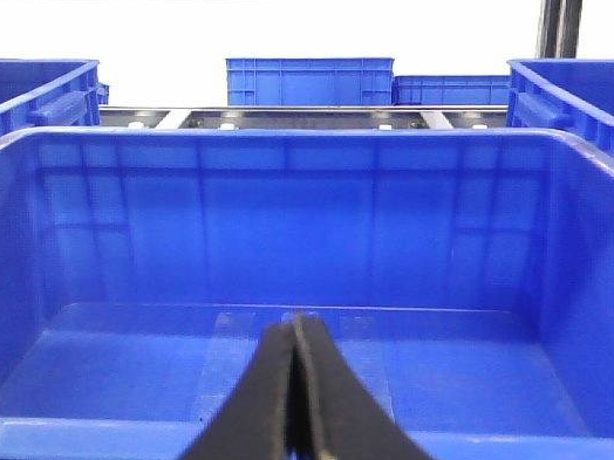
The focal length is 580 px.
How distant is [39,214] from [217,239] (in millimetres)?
144

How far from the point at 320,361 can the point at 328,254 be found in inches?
15.39

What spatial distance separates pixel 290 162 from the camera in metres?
0.451

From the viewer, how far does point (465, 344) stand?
18.49 inches

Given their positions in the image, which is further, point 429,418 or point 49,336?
point 49,336

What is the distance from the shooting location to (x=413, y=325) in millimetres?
490

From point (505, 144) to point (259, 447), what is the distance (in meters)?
0.415

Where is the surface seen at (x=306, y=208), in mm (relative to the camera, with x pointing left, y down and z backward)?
(1, -17, -468)

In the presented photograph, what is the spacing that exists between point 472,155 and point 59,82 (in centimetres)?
45.9

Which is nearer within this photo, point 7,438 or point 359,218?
point 7,438

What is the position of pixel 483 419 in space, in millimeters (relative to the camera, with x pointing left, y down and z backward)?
(-118, 127, -401)

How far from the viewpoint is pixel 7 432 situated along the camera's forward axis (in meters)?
0.170

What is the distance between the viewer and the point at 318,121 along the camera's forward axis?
1.129 metres

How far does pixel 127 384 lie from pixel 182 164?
0.560 feet

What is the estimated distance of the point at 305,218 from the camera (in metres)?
0.471

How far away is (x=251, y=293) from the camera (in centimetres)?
50.5

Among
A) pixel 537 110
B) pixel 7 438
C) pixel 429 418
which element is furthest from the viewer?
pixel 537 110

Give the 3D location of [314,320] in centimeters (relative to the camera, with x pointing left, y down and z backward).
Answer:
(-0.1, 1.7, -11.3)

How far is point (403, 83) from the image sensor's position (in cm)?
184.9

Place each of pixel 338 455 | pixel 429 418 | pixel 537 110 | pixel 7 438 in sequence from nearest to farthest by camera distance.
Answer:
1. pixel 338 455
2. pixel 7 438
3. pixel 429 418
4. pixel 537 110

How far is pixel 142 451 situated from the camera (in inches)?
6.53

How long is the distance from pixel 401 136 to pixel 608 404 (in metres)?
0.223

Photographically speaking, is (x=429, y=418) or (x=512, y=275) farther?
(x=512, y=275)
